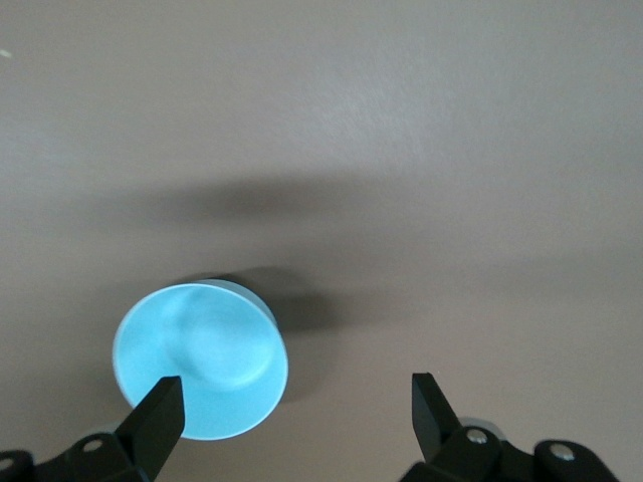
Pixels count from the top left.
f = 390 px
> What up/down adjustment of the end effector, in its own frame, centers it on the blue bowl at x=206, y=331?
down 29 mm
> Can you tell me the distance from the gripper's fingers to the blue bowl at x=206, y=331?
170 mm
